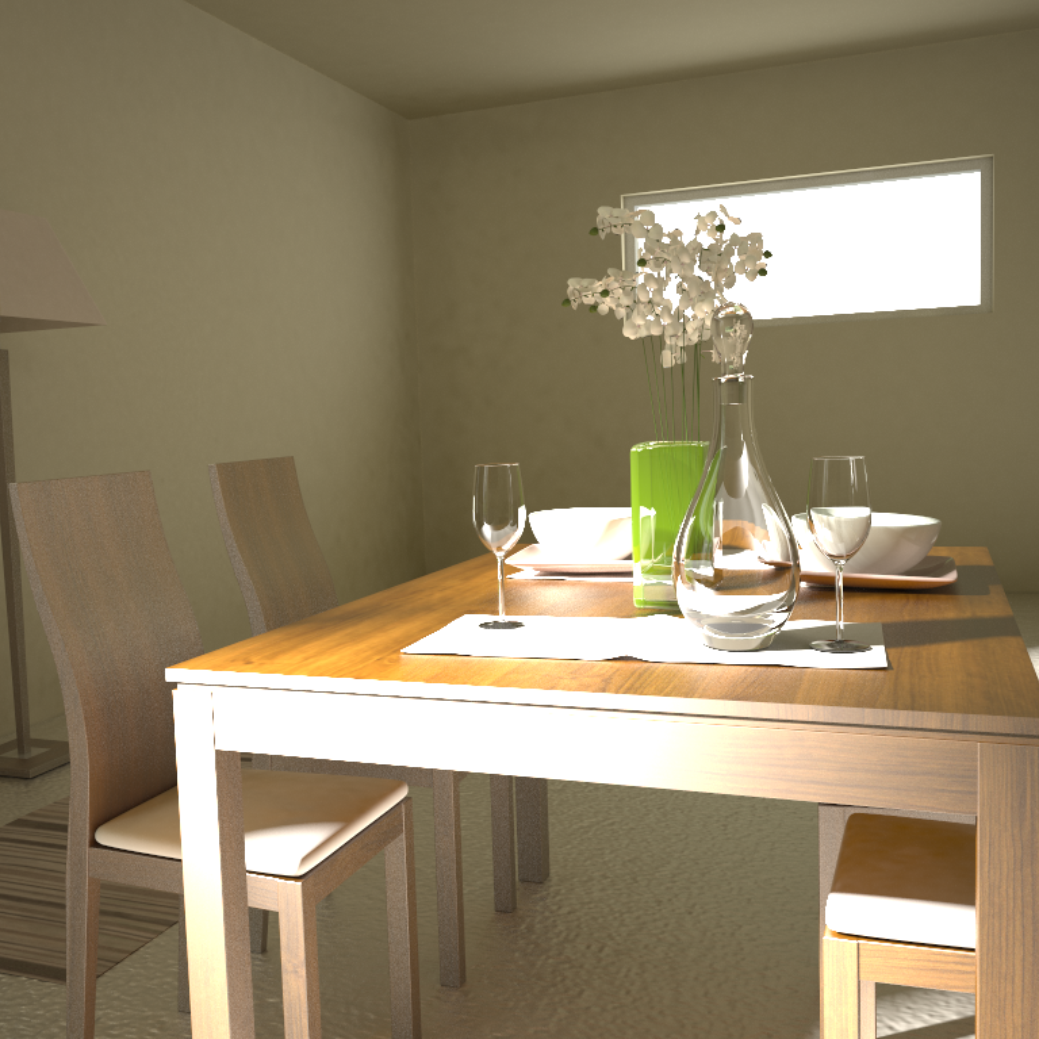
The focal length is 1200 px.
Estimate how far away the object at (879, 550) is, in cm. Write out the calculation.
Endpoints: (792, 528), (940, 528)
Real span: about 24.7 cm
Span in the image = 940 - 792 = 148 px
Distance = focal length * real span / span in the image = 1200 * 24.7 / 148 = 200.3 cm
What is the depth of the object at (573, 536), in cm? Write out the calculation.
Endpoints: (533, 533), (630, 533)
Real span: about 18.4 cm
Span in the image = 630 - 533 = 97 px
Distance = focal length * real span / span in the image = 1200 * 18.4 / 97 = 227.6 cm
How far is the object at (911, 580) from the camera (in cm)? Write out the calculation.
Endpoints: (803, 582), (955, 564)
Real span: about 25.6 cm
Span in the image = sqrt((955 - 803)^2 + (582 - 564)^2) = 153 px
Distance = focal length * real span / span in the image = 1200 * 25.6 / 153 = 200.8 cm
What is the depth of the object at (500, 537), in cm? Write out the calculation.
Endpoints: (499, 463), (499, 629)
Real span: about 23.6 cm
Span in the image = 629 - 463 = 166 px
Distance = focal length * real span / span in the image = 1200 * 23.6 / 166 = 170.6 cm
